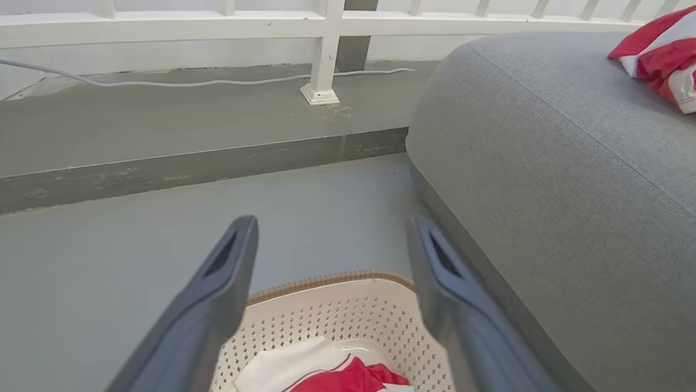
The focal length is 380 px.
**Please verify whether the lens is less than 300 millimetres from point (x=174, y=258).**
nope

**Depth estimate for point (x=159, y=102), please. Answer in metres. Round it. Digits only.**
0.74

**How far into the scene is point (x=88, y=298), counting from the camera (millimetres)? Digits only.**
493

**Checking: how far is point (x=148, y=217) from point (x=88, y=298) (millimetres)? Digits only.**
162

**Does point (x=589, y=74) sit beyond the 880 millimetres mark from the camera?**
nope

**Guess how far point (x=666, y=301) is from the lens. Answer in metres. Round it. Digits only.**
0.36

